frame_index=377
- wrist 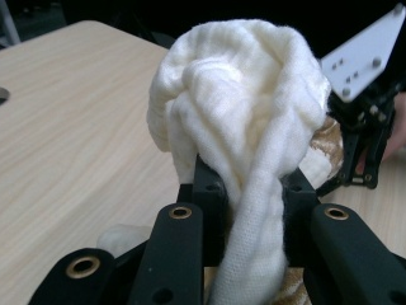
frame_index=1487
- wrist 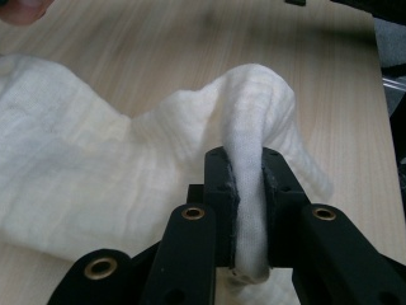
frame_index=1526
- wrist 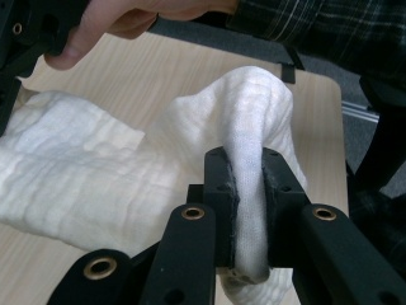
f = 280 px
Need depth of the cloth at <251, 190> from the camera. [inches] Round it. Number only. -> 4
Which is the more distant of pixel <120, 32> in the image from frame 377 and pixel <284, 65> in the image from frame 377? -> pixel <120, 32> in the image from frame 377
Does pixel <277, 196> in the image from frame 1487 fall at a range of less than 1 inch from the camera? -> Nope
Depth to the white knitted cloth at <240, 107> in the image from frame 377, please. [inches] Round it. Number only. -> 4
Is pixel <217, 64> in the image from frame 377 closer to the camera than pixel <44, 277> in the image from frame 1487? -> Yep
